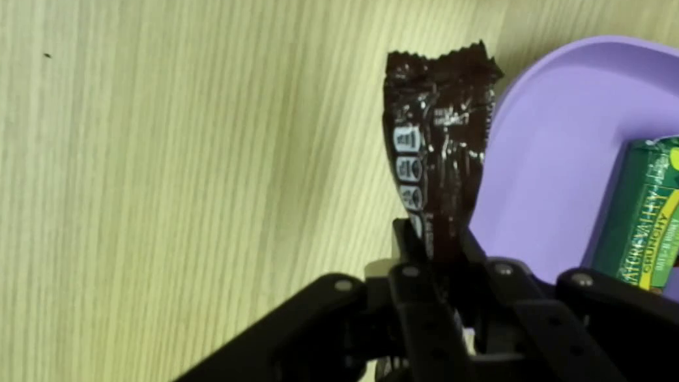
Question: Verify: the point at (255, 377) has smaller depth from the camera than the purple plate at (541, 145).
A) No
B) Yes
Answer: B)

